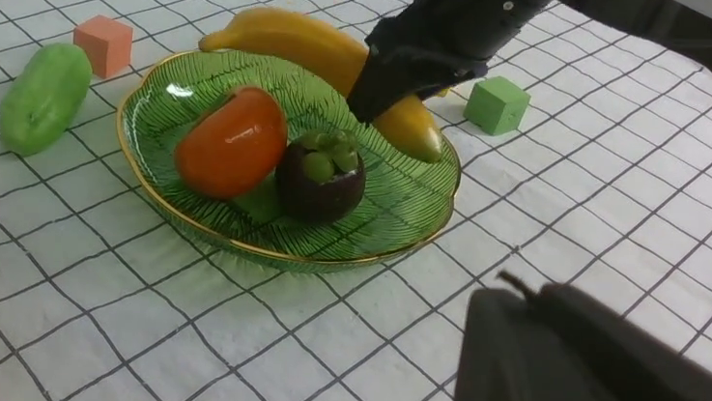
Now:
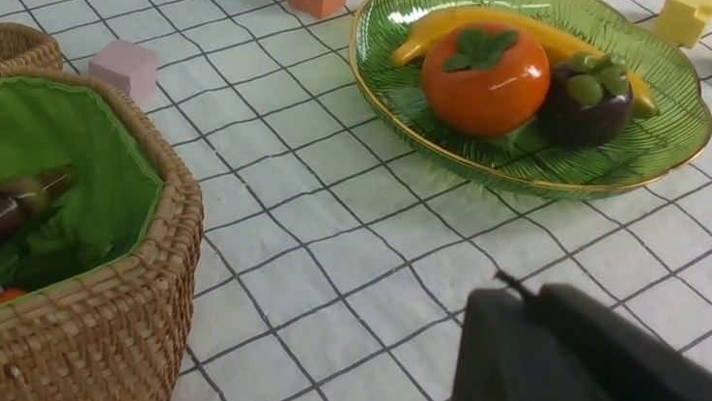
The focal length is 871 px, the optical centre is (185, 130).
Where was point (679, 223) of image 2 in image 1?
[437, 261]
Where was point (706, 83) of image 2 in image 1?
[458, 128]
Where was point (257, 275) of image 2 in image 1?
[37, 349]
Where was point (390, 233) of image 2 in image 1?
[174, 292]
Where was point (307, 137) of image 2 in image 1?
[92, 199]
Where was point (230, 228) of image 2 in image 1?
[10, 301]
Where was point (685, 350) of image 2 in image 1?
[446, 383]
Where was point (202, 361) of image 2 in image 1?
out of view
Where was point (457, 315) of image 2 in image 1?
[238, 370]
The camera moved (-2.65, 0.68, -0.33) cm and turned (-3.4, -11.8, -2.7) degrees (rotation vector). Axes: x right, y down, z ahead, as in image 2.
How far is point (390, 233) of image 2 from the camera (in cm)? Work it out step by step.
In image 1: (174, 292)
Lens distortion: small
Corrected for the turn = (174, 292) rotated by (3.4, 11.8, 2.7) degrees = (348, 245)
Parallax in x = 348 − 390 = -42 px
Pixels from centre = 348 − 185 = 163 px
Depth = (focal length × move right − pixels from centre × move ahead) ÷ parallax = (871 × (-2.65) − 163 × (-0.33)) ÷ (-42) = (-2308.15 − (-53.79)) ÷ (-42) = -2254.36 ÷ (-42) = 53.7 cm
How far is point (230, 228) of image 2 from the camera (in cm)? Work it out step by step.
In image 1: (10, 301)
Lens distortion: small
Corrected for the turn = (10, 301) rotated by (3.4, 11.8, 2.7) degrees = (186, 241)
Parallax in x = 186 − 230 = -44 px
Pixels from centre = 186 − 185 = 1 px
Depth = (focal length × move right − pixels from centre × move ahead) ÷ parallax = (871 × (-2.65) − 1 × (-0.33)) ÷ (-44) = (-2308.15 − (-0.33)) ÷ (-44) = -2307.82 ÷ (-44) = 52.5 cm
